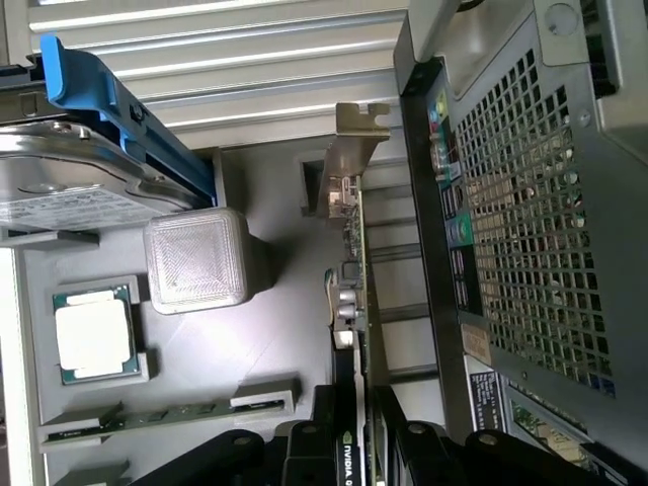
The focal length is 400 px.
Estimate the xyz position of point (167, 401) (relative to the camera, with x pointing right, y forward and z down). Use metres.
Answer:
(-0.099, 0.251, 0.097)

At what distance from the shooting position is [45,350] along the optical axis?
0.834ft

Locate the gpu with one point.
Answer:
[355, 282]

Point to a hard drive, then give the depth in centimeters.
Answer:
[71,191], 15.1 centimeters

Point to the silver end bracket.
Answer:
(349,152)

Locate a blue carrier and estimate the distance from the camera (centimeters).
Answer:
[122,110], 11.8 centimeters

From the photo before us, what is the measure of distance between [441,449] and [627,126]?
0.317ft

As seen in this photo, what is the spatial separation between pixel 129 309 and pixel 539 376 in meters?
0.223

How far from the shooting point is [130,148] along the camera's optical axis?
0.130m

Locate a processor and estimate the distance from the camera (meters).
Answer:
[94, 337], 0.239 meters

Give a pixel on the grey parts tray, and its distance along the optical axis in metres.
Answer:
(290,304), 0.254 metres

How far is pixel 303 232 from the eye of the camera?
0.257 m

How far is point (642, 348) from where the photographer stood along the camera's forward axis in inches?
3.97

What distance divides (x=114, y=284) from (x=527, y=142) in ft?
0.784

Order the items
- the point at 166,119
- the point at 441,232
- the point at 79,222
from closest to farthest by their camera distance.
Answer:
the point at 79,222 → the point at 441,232 → the point at 166,119

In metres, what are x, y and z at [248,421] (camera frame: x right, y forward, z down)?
(-0.046, 0.246, 0.108)

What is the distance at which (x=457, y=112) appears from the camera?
8.14 inches

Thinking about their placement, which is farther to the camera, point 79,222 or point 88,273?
point 88,273

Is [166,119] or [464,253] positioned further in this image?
[166,119]

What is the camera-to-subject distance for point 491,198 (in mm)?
179

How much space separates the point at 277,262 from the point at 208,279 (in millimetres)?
140

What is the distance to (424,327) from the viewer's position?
0.258 m

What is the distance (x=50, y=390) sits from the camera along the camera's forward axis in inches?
9.95
